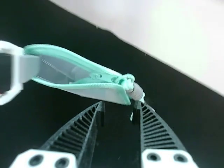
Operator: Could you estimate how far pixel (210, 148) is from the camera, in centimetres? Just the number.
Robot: 35.4
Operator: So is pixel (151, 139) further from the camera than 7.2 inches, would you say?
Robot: nope
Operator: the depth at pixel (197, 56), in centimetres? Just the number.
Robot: 40.5
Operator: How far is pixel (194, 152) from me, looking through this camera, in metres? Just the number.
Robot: 0.347
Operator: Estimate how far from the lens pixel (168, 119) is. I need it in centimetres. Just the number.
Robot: 38.5
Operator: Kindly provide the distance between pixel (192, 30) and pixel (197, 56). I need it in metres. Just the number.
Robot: 0.073
